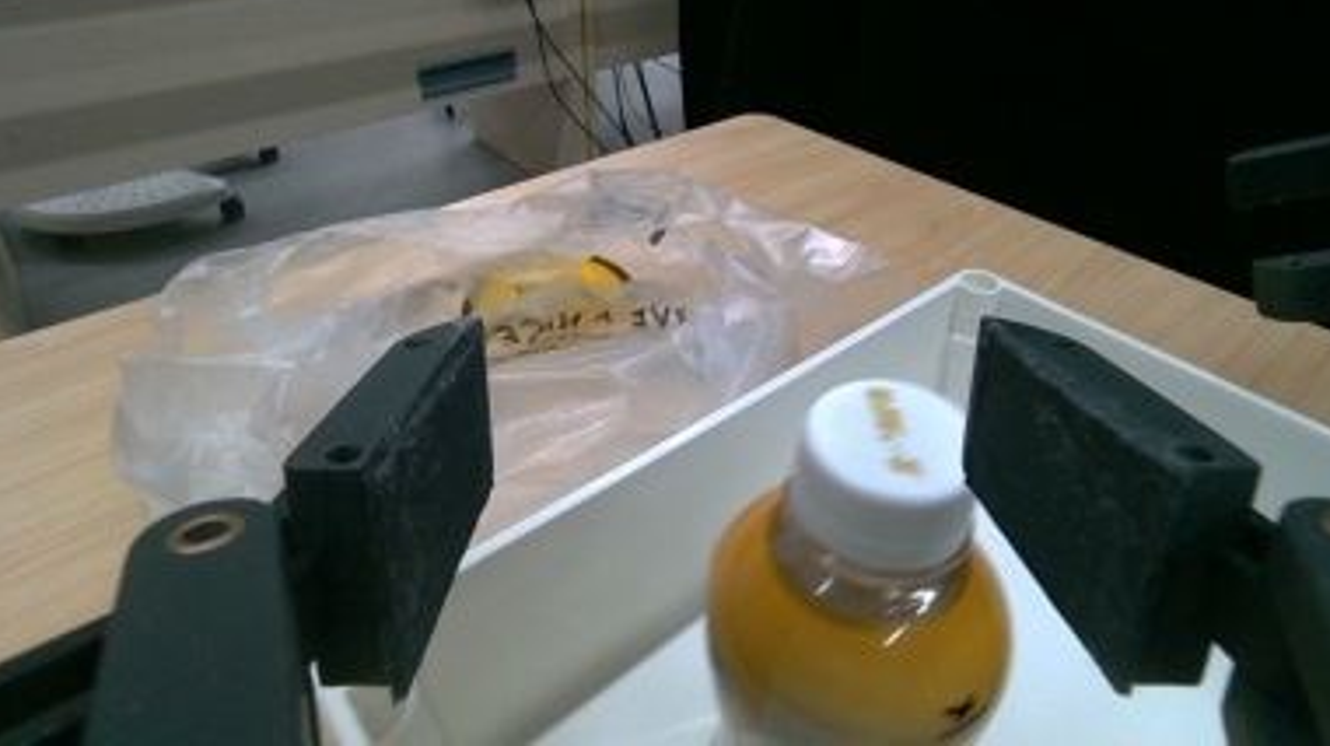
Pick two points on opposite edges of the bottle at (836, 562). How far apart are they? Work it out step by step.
True size ≈ 5.1 cm
Edges: (715, 562), (985, 562)
Size in the image = 985 - 715 = 270 px
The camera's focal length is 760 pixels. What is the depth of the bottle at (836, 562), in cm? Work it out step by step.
Distance = focal length · true size / size in the image = 760 · 5.1 / 270 = 14.4 cm
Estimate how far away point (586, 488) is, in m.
0.229
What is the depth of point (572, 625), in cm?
24.3
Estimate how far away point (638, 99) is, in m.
1.927
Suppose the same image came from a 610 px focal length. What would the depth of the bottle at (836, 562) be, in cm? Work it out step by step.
Distance = focal length · true size / size in the image = 610 · 5.1 / 270 = 11.5 cm
